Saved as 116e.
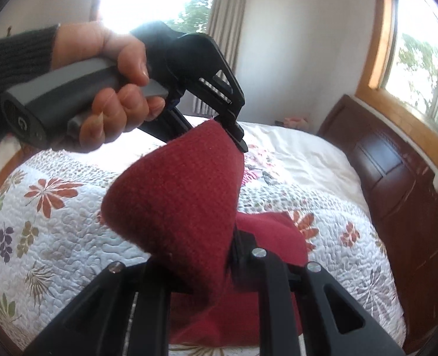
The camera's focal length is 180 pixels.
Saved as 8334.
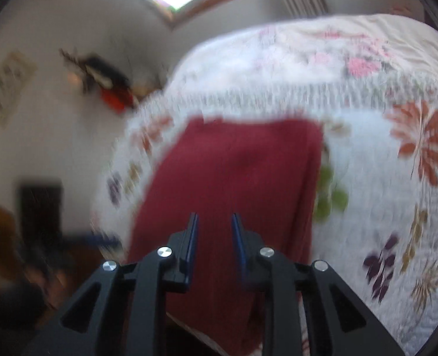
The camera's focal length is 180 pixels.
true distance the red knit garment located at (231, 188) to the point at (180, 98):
52.2 centimetres.
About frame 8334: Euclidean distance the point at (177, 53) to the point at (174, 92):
139.8 centimetres.
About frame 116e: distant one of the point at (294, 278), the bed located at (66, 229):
The bed located at (66, 229).
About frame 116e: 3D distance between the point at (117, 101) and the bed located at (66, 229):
33.7 centimetres.
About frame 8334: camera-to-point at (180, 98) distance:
58.2 centimetres.
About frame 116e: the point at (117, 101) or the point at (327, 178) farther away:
The point at (327, 178).
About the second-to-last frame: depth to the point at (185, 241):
6.6 centimetres.
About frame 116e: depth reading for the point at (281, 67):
141.6 centimetres.
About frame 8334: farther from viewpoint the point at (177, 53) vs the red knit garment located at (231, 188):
The point at (177, 53).
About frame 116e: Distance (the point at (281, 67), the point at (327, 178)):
123.2 centimetres.
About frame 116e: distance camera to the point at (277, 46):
126.8 centimetres.
